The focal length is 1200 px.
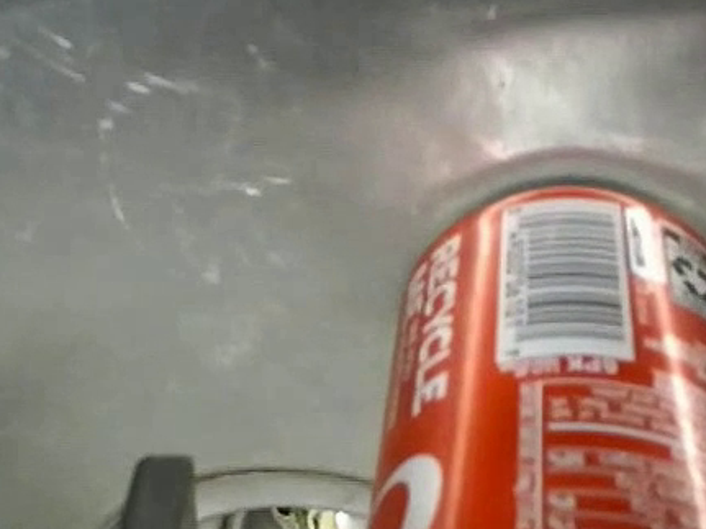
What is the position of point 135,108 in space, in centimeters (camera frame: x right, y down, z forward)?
(-3.6, -2.5, 19.8)

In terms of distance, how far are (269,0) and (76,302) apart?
71mm

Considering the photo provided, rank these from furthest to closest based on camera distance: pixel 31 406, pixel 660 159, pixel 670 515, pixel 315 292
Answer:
1. pixel 31 406
2. pixel 315 292
3. pixel 660 159
4. pixel 670 515

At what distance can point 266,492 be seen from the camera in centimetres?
25.3

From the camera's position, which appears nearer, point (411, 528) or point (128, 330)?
point (411, 528)

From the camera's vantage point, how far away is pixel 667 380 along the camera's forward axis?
0.521ft

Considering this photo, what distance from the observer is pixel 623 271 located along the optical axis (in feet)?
0.581

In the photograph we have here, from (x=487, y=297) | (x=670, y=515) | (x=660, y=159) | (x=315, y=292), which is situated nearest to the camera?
(x=670, y=515)

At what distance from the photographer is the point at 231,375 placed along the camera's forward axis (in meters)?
0.231

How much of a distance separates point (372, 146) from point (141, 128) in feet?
0.126

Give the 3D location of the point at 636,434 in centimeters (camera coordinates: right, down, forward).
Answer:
(3.5, 2.1, 14.9)

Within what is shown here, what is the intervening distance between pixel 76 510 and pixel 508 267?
12.6 cm

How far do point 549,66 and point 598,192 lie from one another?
22mm

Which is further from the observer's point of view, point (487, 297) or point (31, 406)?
point (31, 406)

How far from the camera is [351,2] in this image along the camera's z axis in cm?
18.5

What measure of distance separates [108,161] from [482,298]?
0.070 m

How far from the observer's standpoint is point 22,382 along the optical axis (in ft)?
0.770

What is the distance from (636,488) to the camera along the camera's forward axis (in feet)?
0.463

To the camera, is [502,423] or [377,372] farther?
[377,372]

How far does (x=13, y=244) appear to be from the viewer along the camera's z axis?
0.707 feet

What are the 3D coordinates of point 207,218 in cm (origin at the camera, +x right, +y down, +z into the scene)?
(-2.6, -0.8, 21.0)

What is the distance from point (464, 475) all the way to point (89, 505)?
0.435ft

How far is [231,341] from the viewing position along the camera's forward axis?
0.226 meters
